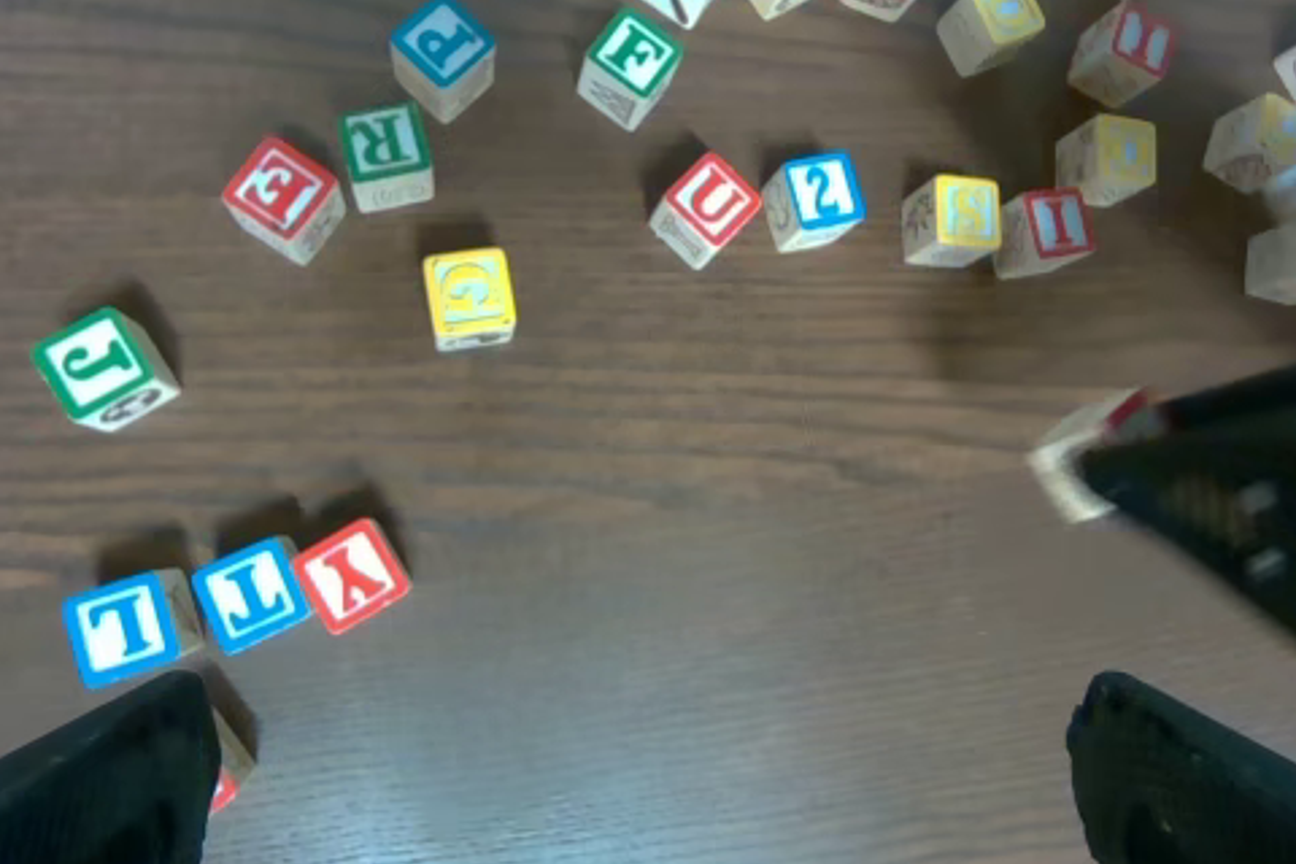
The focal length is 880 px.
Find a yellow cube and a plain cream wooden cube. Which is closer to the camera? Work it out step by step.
Yellow cube: at (471, 292), depth ≈ 32.2 cm
Plain cream wooden cube: at (1105, 155), depth ≈ 38.8 cm
Comparison: 32.2 < 38.8
Answer: yellow cube
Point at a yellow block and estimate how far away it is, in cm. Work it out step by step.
Position in the image: (967, 195)
Endpoints: (967, 179), (967, 247)
Size in the image = 247 − 179 = 68 px
Real size ≈ 2.9 cm
Depth = focal length × real size / size in the image = 880 × 2.9 / 68 = 37.5 cm
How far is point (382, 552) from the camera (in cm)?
30.4
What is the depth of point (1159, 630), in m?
0.396
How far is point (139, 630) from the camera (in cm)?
28.6
